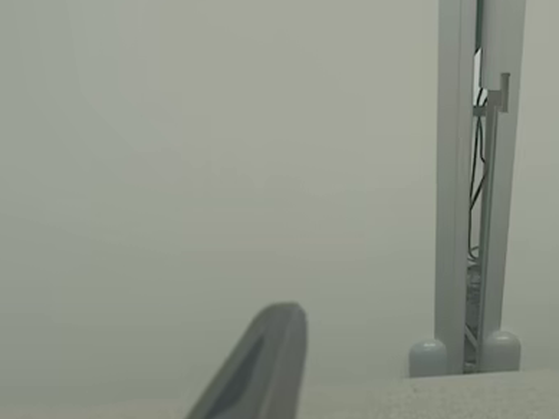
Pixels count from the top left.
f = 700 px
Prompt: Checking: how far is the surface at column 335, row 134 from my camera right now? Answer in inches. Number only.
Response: 25.1

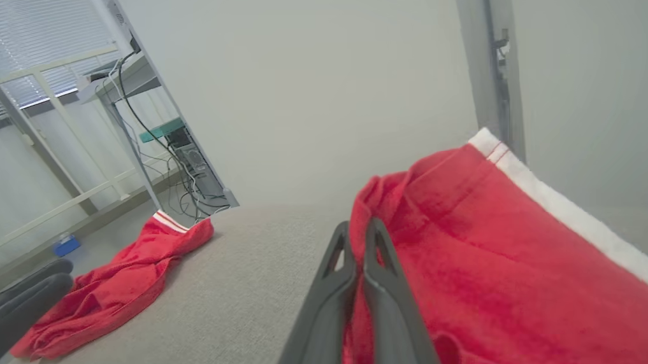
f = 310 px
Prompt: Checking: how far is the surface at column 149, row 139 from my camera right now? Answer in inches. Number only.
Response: 64.3

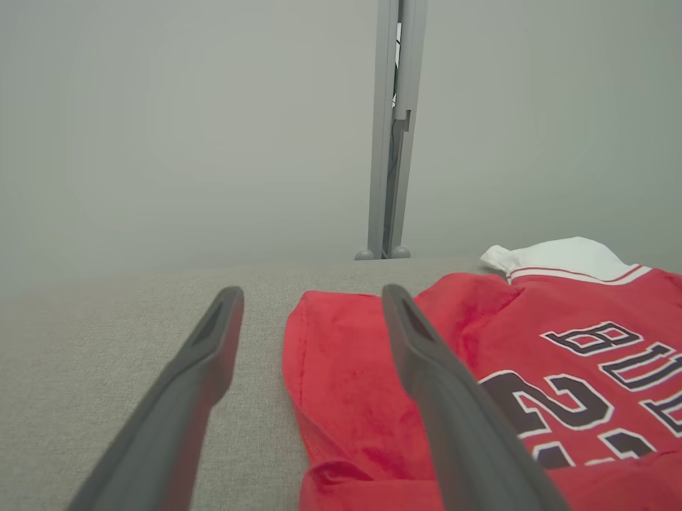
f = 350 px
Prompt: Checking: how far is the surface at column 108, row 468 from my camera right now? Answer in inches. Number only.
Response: 2.0

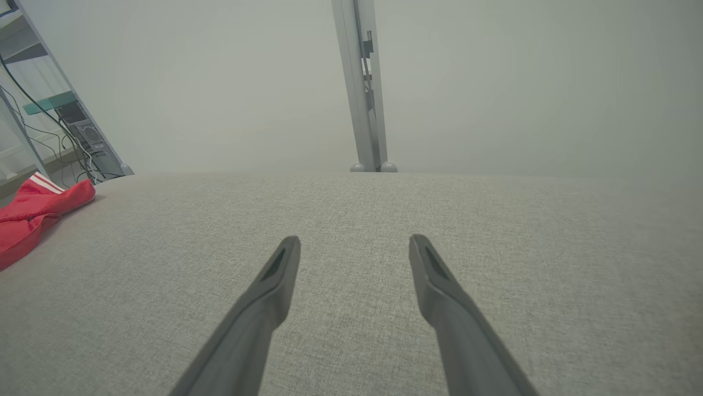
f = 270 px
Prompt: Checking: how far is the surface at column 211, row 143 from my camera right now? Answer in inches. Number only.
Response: 31.4

